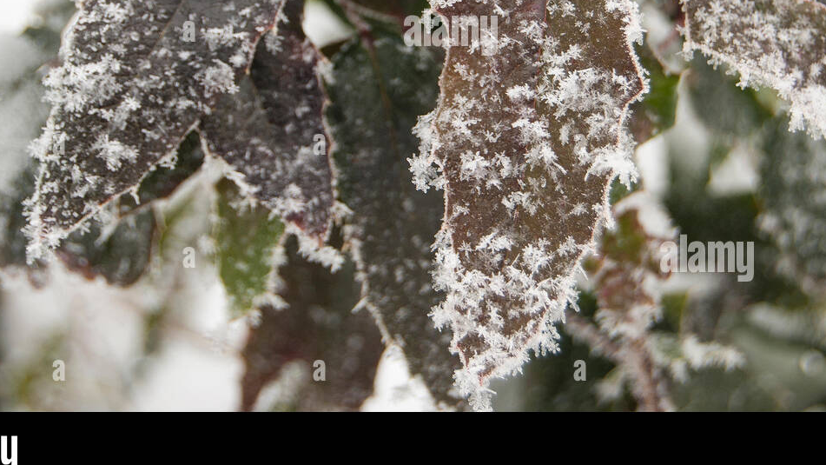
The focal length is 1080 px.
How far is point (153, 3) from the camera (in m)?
0.120
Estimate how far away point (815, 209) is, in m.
0.181
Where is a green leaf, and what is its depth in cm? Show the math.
Pixel: (391, 195)
Endpoints: (367, 43), (435, 399)
Apparent size = √((435 − 367)² + (399 − 43)²) = 362 px
True size ≈ 5.0 cm
Depth = focal length × true size ÷ apparent size = 1080 × 5.0 ÷ 362 = 14.9 cm
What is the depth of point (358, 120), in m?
0.151
